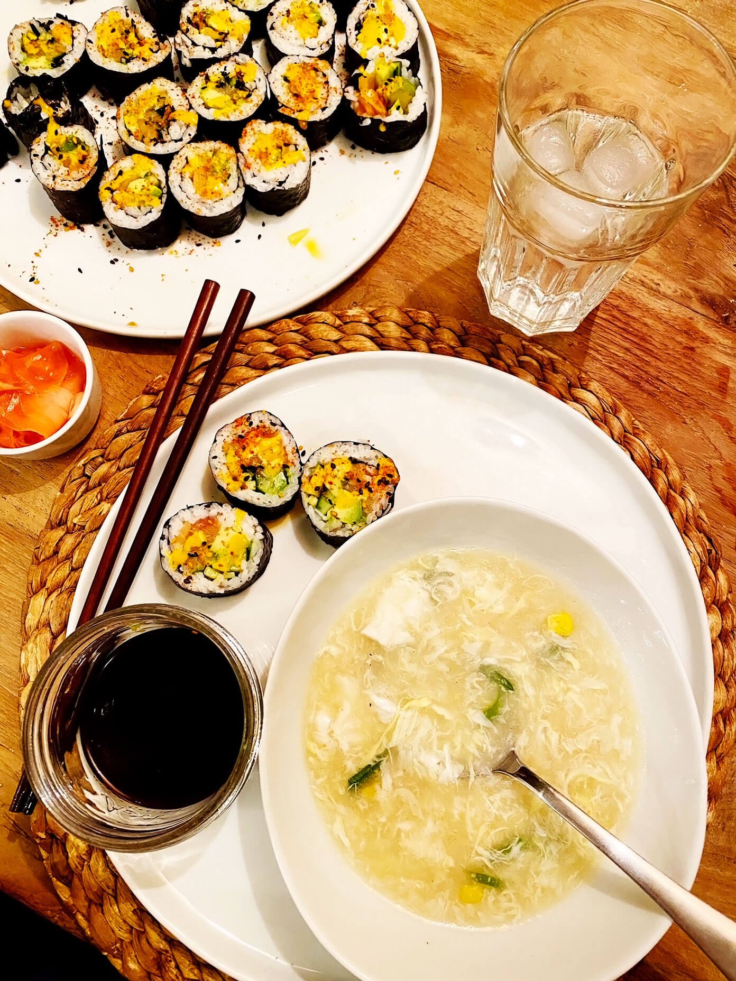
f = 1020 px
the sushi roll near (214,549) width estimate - 4.3cm.
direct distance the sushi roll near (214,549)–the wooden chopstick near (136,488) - 3.9cm.
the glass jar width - 8.6cm.
